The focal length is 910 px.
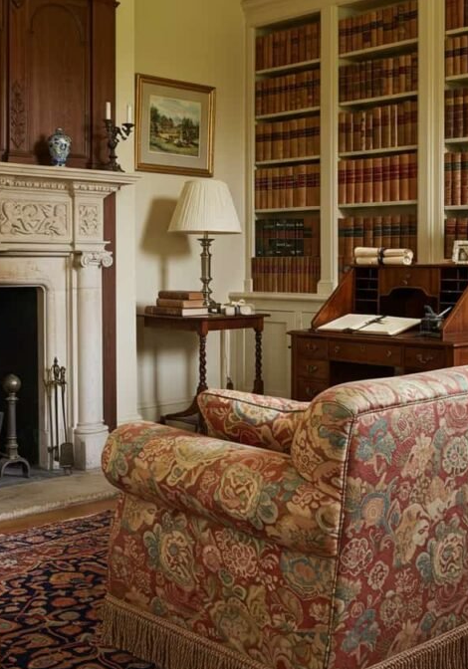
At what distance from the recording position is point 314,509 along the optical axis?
1.96 m

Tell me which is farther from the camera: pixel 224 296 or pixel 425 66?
pixel 224 296

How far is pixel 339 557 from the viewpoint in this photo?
1.98 m

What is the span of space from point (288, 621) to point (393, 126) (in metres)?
3.87

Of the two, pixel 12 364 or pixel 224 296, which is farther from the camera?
pixel 224 296

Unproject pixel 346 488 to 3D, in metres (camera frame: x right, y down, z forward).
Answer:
(0.24, 0.32, 1.95)

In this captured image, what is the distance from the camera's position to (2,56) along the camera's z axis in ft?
14.6

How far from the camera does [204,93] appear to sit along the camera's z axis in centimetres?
589

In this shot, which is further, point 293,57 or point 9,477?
point 293,57

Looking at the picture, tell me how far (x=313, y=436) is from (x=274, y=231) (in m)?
4.23

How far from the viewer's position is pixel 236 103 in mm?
6109

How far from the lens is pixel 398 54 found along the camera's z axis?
5.50 metres

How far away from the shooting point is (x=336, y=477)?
6.36 feet

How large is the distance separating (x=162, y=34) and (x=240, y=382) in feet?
7.72

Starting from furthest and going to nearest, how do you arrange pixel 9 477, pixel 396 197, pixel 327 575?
pixel 396 197
pixel 9 477
pixel 327 575

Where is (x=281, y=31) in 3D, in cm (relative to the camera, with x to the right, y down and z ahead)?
(32, -202, 604)

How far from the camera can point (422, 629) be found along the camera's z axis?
223cm

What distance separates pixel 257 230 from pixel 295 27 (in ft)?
4.55

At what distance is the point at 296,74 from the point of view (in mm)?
5902

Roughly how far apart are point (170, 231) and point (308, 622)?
12.1 ft

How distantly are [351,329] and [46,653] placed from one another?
243 cm

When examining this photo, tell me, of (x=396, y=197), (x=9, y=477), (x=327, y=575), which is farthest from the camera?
(x=396, y=197)

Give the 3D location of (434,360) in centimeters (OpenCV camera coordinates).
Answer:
(90, 12, 412)
